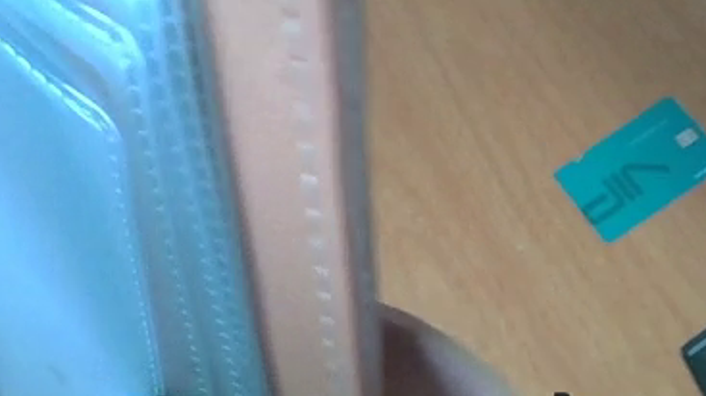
Question: How much jaw opening does the thin rectangular teal-green card require? Reply in plain English.
Answer: Around 5.2 cm across.

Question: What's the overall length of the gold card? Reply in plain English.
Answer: I can't spot any gold card.

